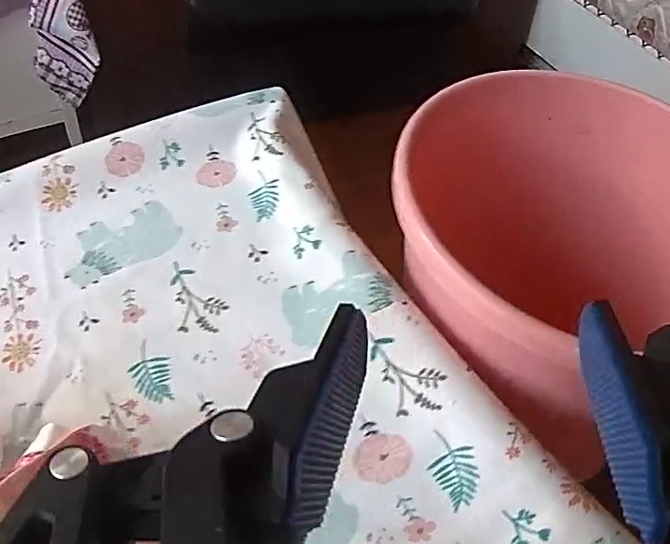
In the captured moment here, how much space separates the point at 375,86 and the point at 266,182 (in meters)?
0.830

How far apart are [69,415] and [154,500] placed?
6.69 inches

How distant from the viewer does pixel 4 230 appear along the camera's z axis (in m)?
0.279

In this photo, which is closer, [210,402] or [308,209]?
[210,402]

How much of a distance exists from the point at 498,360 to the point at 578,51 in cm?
102.4

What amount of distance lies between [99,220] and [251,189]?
0.086m

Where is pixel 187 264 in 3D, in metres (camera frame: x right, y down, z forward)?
(-0.073, -0.002, 0.276)

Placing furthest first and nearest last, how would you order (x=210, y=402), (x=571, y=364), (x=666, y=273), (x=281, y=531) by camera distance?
(x=666, y=273) > (x=210, y=402) > (x=571, y=364) > (x=281, y=531)

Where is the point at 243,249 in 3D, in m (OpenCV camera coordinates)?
(-0.046, -0.010, 0.283)

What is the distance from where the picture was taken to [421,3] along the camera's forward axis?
3.106ft

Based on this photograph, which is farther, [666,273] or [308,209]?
[666,273]

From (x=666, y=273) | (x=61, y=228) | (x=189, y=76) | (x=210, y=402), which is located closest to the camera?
(x=210, y=402)

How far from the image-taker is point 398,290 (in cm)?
26.2

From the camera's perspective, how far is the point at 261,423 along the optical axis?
0.091 metres

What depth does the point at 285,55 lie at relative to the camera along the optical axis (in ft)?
3.112

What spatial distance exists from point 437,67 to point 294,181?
90.2cm

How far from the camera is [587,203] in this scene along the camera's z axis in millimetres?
381

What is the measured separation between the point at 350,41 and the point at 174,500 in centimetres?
100.3

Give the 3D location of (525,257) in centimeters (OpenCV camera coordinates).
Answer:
(14.2, -0.9, 41.6)

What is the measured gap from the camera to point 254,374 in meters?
0.241

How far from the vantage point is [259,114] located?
1.092 feet

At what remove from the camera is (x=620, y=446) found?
84mm

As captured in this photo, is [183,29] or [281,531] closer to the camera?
[281,531]
